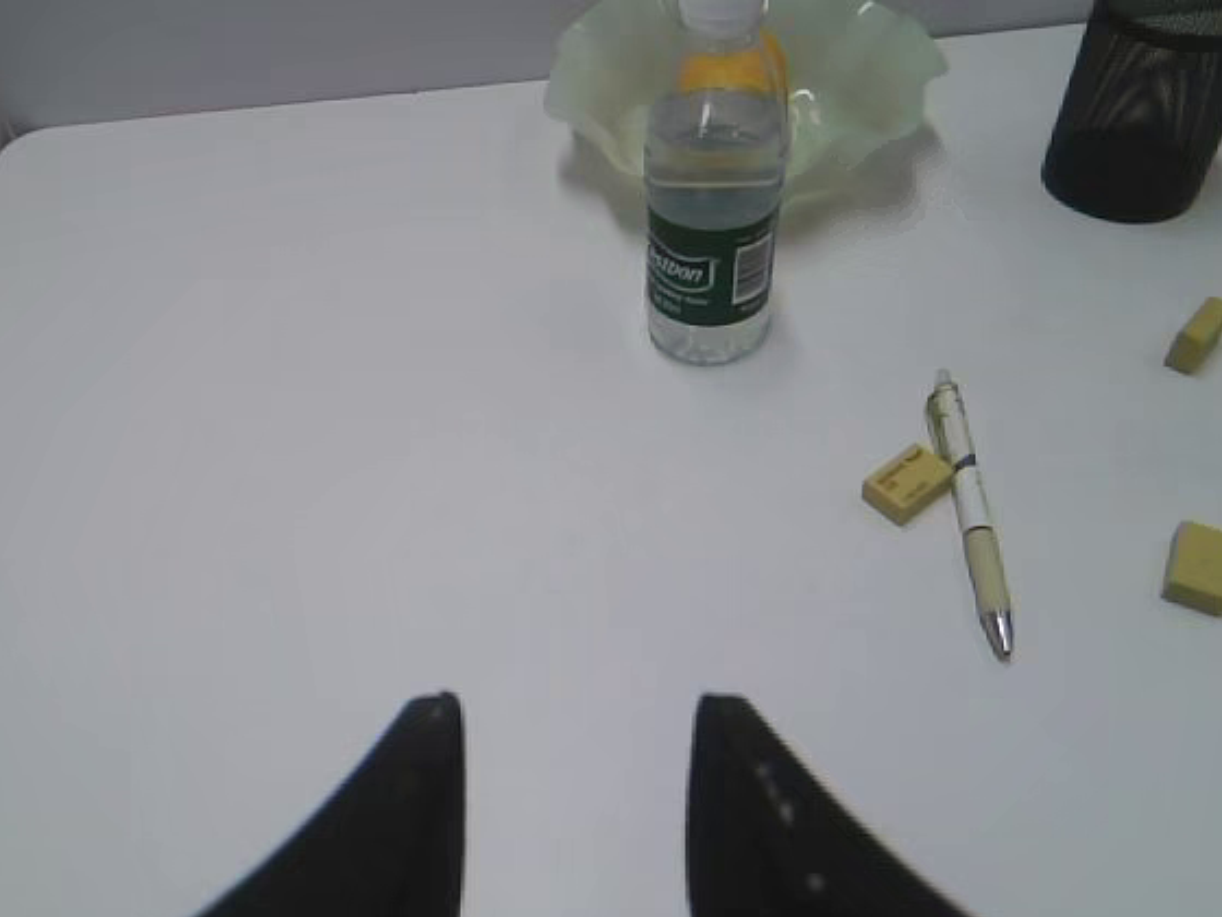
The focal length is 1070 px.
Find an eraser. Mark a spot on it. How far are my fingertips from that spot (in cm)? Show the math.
Where the fingertips would meet: pixel (569, 770), depth ≈ 12.0 cm
Eraser: pixel (906, 485), depth ≈ 43.6 cm
Forward = object depth - fingertip depth = 43.6 - 12.0 = 31.6 cm
Right of the fingertips ≈ 14.2 cm
Down from the fingertips ≈ -3.2 cm
Straight-line distance = sqrt(forward^2 + right^2 + down^2) = sqrt(31.6^2 + 14.2^2 + (-3.2)^2) = 34.8 cm
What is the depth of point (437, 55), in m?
0.674
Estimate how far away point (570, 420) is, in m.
0.487
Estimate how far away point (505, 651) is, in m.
0.407
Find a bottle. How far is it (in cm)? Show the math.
Location: (716, 132)
Opposite edges: (647, 182), (782, 182)
Apparent span = 782 - 647 = 135 px
Actual span ≈ 5.6 cm
Distance from the camera = focal length * actual span / apparent span = 1070 * 5.6 / 135 = 44.4 cm
